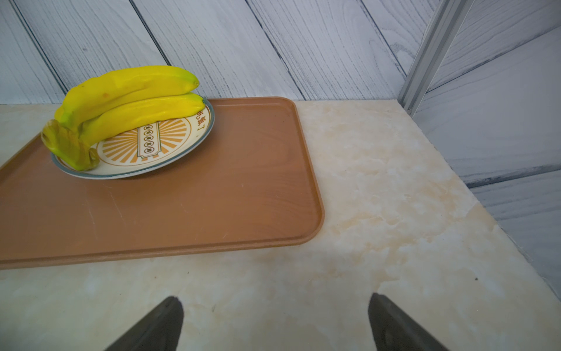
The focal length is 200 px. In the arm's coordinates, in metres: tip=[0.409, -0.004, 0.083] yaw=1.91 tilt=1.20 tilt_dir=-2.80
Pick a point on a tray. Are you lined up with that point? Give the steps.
Tray: at (236, 196)
Going straight down, the gripper lands at: (278, 328)
Error right in the picture: about -0.047 m
Error up in the picture: about 0.115 m
Picture right, in the arm's axes = (cos(yaw), sin(yaw)) = (cos(1.91), sin(1.91)) = (-0.333, 0.943)
Picture up, in the arm's axes = (-sin(yaw), cos(yaw)) = (-0.943, -0.333)
Move = error right * picture right + error up * picture up = -0.047 * (-0.333, 0.943) + 0.115 * (-0.943, -0.333) = (-0.093, -0.083) m
New position = tip + move = (0.409, -0.004) + (-0.093, -0.083) = (0.316, -0.087) m
Length of the move = sqrt((-0.093)^2 + (-0.083)^2) = 0.125 m
Lined up (within 0.02 m)? 0.125 >= 0.02, so no
